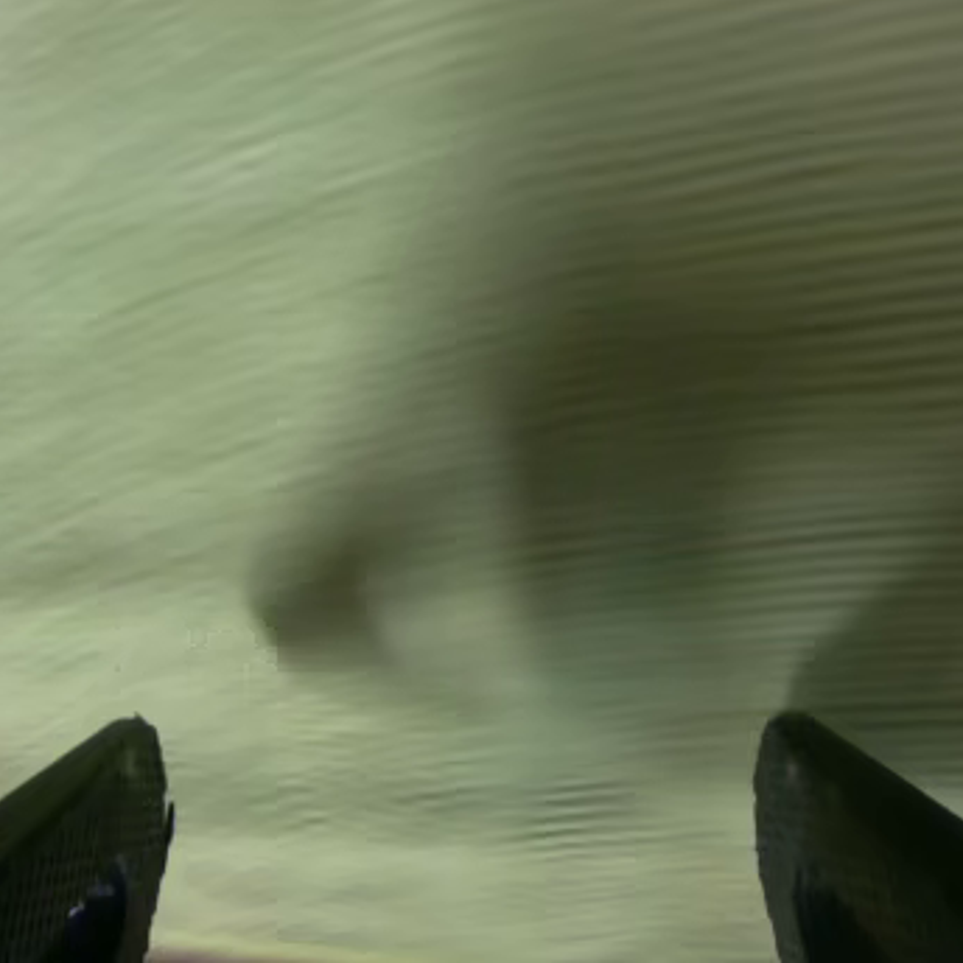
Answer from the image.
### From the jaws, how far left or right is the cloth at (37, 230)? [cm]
4.4 cm to the left

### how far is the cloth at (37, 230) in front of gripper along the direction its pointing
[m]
0.027 m

